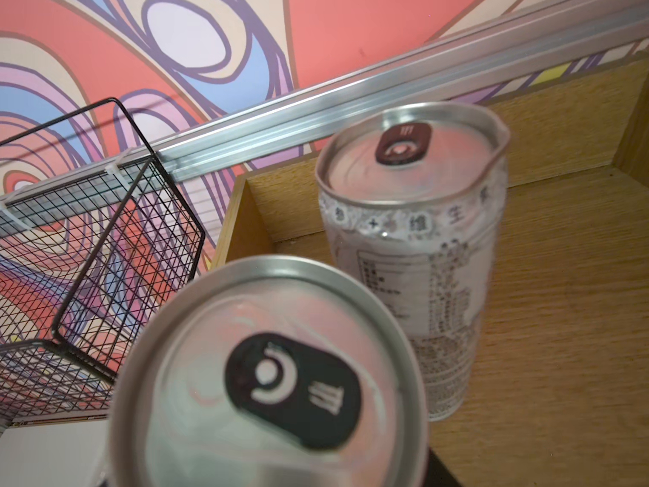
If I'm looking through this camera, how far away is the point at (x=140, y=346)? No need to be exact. Depth: 7 centimetres.
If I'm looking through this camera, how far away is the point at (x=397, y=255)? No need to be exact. Depth: 9 centimetres.
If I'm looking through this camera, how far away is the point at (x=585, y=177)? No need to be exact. Depth: 27 centimetres.
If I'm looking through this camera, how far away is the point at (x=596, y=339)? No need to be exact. Depth: 19 centimetres.
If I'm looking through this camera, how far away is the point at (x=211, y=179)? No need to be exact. Depth: 28 centimetres.
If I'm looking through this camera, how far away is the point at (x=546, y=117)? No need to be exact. Depth: 25 centimetres.
